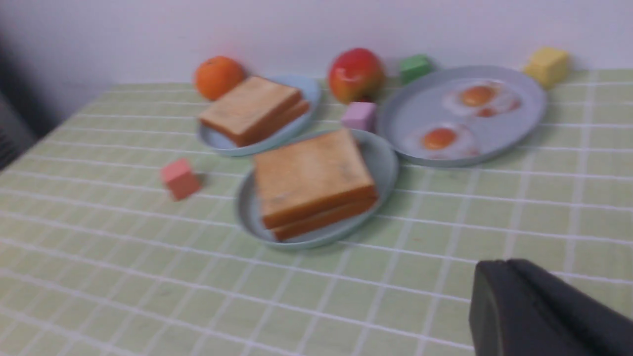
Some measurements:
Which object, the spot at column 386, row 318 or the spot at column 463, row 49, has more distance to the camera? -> The spot at column 463, row 49
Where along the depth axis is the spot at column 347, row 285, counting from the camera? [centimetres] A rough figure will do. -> 42cm
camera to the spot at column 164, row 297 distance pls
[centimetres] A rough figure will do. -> 47cm
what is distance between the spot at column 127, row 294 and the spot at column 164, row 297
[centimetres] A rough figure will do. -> 5cm
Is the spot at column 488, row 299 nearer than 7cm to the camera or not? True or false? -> False
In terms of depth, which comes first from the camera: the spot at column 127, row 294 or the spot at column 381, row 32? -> The spot at column 127, row 294
